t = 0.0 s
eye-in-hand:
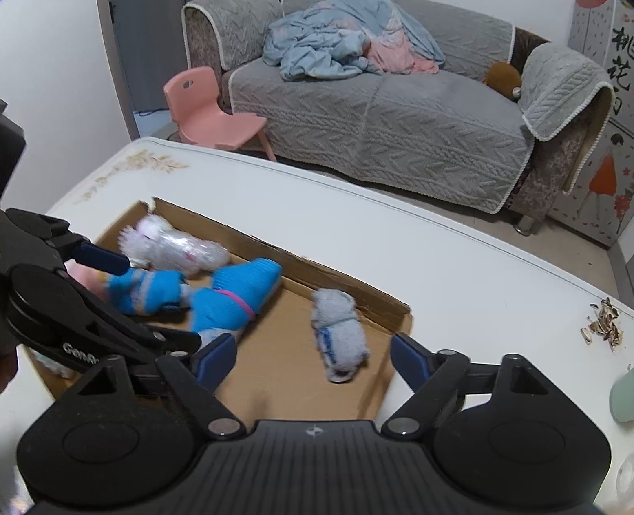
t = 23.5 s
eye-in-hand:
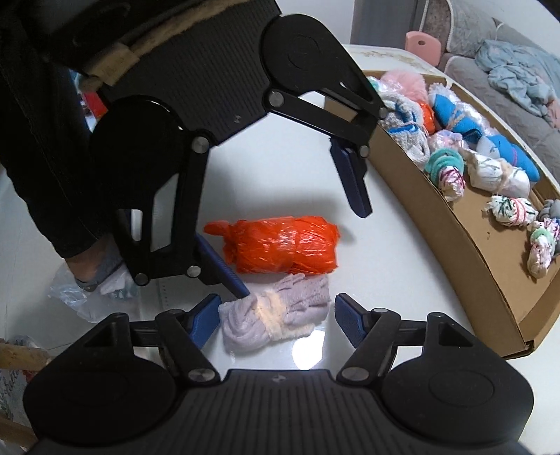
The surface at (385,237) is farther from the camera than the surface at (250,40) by 0.109 m.
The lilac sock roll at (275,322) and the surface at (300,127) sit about 0.212 m from each other.
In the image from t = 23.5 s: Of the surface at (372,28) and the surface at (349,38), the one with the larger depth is the surface at (372,28).
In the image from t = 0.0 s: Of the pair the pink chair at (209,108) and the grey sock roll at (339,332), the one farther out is the pink chair.
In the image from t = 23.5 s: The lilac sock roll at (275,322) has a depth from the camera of 0.138 m.
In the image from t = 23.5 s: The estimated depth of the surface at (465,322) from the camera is 0.149 m.
